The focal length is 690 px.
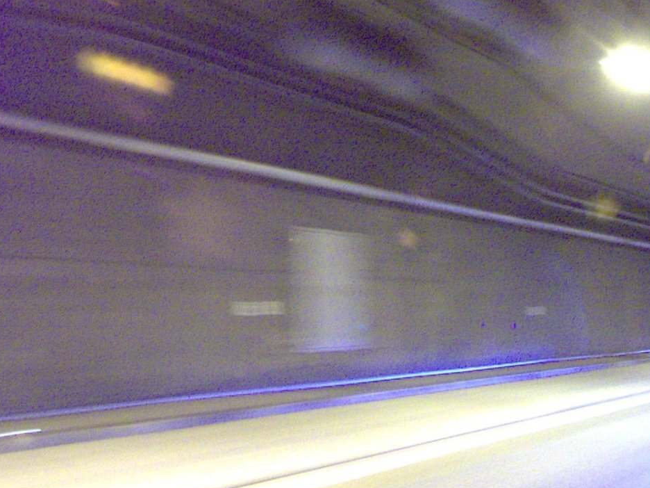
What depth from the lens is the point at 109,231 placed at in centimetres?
883

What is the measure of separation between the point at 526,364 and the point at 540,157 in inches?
190

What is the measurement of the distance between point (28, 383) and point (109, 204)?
2.50 m

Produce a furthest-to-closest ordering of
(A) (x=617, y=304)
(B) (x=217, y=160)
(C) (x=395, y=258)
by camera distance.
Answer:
(A) (x=617, y=304) → (C) (x=395, y=258) → (B) (x=217, y=160)

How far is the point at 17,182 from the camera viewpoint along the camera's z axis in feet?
25.8

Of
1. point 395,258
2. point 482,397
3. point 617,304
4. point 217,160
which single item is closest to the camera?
point 217,160

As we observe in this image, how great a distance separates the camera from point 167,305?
9512mm

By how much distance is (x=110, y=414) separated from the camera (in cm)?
804

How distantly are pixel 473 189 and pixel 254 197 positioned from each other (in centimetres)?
705

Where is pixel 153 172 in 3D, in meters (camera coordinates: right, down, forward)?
(-2.41, -0.98, 9.51)

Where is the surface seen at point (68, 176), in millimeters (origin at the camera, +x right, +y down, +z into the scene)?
(-3244, -848, 8427)

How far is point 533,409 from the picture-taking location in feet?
34.6

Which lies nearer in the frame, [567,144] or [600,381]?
[600,381]

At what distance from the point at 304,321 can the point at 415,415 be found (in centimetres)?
284

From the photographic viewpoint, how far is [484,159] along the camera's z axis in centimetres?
1589

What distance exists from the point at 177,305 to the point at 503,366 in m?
9.53

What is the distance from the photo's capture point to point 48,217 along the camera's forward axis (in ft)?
26.8

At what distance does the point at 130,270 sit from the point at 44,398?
2052mm

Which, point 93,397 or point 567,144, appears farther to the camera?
point 567,144

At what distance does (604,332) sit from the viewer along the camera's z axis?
2189cm

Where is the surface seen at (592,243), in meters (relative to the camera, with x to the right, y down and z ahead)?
(7.61, 0.05, 21.71)

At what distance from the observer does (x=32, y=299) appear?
25.9ft

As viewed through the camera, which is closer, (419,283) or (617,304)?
(419,283)
